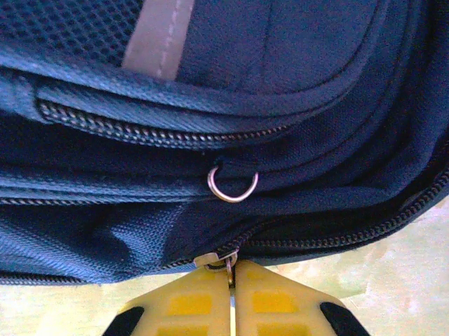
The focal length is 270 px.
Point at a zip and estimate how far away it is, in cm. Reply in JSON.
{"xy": [122, 131], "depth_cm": 6.1}
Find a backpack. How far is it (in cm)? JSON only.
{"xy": [292, 141], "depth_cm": 8.7}
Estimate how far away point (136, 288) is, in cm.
12.1
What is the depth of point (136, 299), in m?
0.07
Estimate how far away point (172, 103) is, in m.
0.06
